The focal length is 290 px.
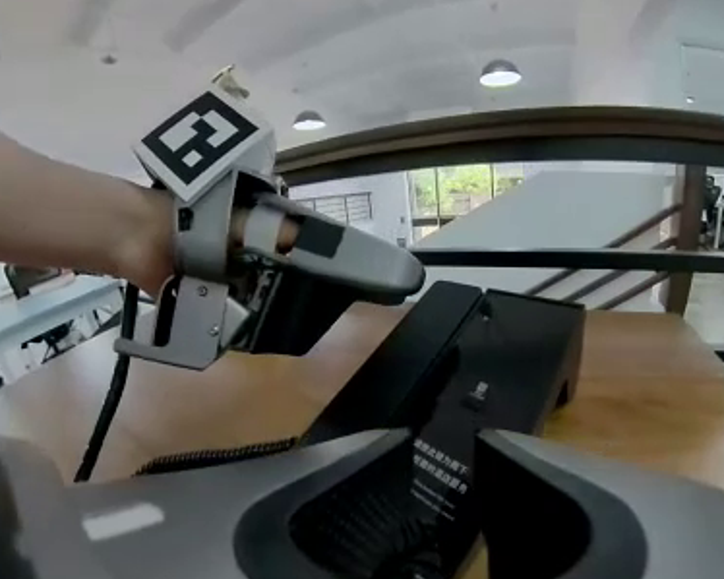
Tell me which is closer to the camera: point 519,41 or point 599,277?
point 599,277

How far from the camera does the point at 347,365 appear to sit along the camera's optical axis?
351mm

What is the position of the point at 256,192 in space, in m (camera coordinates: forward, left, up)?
(0.172, 0.063, 0.056)

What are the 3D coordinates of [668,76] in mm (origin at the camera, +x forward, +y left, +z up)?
(1417, -2720, 2126)

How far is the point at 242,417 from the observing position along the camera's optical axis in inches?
11.39

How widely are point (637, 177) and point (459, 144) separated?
176.4cm

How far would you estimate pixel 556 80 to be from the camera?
3.54m

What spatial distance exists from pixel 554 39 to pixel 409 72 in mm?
2555

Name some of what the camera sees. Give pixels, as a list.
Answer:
- phone (500, 345)
- coiled cord (202, 461)

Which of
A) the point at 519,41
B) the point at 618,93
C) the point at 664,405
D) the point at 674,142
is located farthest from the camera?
the point at 519,41

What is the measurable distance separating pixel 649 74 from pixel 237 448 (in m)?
3.78

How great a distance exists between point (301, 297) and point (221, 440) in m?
0.17

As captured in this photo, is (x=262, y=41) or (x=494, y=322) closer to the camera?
(x=494, y=322)

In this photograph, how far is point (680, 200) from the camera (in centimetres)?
104.7

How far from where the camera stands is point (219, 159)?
0.499 ft

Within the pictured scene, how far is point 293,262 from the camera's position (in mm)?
163

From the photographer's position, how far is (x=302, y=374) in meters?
0.35

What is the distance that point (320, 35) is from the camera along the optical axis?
13.218 ft
